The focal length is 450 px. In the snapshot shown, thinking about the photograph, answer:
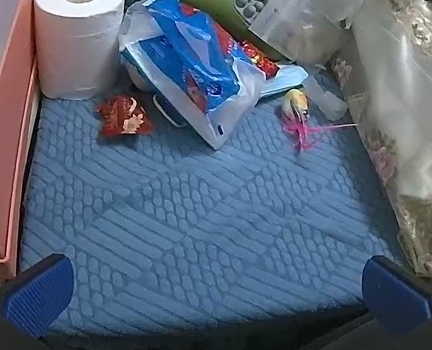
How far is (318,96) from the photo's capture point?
1.674ft

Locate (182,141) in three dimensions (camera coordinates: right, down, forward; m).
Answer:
(-0.034, -0.033, 0.450)

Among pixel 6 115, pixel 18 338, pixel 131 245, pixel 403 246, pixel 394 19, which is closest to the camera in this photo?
pixel 18 338

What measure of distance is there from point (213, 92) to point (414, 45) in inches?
8.79

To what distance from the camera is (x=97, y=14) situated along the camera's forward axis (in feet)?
1.294

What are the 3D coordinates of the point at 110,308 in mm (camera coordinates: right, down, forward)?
(-80, 102, 327)

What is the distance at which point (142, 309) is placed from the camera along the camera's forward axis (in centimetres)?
33.3

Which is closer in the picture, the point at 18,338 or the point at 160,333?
the point at 18,338

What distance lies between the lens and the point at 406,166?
0.401 m

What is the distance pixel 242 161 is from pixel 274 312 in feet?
0.518

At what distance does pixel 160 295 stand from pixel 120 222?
74 millimetres

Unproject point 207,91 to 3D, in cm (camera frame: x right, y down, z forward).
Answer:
(-0.8, -7.5, 39.9)

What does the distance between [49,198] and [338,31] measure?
1.305 feet

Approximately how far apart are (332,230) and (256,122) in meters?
0.149

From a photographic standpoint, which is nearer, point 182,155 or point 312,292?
point 312,292

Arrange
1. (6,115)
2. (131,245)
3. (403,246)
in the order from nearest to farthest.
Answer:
(6,115), (131,245), (403,246)

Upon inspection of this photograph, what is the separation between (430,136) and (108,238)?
30.3 centimetres

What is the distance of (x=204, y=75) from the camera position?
393mm

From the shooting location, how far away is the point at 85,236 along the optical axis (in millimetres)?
362

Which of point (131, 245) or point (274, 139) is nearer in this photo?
point (131, 245)

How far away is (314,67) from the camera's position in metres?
0.560

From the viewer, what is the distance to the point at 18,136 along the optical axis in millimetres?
361

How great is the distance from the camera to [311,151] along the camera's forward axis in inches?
18.69
